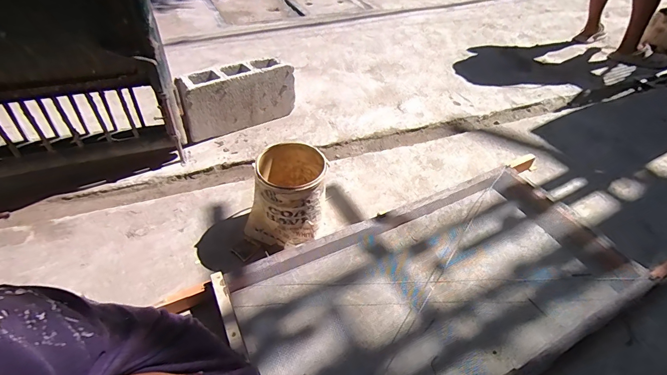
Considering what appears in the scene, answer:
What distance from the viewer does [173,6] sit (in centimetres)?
213.3

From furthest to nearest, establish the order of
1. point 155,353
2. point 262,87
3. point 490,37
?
point 490,37 → point 262,87 → point 155,353

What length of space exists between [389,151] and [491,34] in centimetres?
142.9

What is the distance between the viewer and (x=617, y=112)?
1471mm

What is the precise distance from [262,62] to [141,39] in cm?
45.5

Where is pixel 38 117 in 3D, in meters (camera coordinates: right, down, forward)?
(-0.930, -0.221, 1.101)

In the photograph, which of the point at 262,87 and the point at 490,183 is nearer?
the point at 490,183

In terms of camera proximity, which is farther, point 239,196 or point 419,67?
point 419,67

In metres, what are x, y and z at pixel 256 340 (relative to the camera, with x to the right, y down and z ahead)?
(-0.156, 0.312, 0.708)

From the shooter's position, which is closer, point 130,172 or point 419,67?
point 130,172

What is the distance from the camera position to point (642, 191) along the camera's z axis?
1091 millimetres

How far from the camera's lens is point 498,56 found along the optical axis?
1.883 m

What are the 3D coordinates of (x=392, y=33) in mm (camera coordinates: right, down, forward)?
(351, -916, 2068)

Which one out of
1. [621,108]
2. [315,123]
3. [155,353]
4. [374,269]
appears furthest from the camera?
[621,108]

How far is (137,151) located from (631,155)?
165.6cm

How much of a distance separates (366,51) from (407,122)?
715 millimetres

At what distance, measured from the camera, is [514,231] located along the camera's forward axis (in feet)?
3.063

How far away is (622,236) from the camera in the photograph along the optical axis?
3.105 feet

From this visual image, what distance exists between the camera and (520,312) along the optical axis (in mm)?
770

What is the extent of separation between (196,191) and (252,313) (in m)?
0.448

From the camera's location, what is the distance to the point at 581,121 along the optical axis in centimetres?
140.8

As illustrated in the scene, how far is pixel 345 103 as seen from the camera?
1462 mm

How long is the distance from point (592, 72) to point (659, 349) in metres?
1.522
